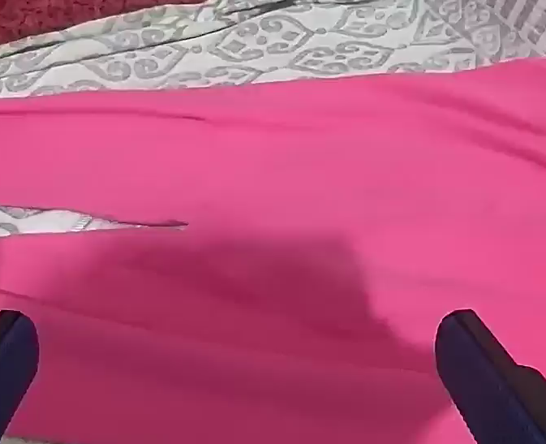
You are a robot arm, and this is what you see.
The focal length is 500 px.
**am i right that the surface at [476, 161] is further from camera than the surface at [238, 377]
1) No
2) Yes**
2

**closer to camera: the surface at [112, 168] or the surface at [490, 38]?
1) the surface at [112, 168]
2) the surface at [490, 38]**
1

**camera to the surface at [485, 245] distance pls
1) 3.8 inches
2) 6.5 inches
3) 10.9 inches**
3

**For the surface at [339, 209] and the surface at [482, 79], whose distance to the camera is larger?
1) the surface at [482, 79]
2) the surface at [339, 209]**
1

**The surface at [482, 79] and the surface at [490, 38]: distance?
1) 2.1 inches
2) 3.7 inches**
2

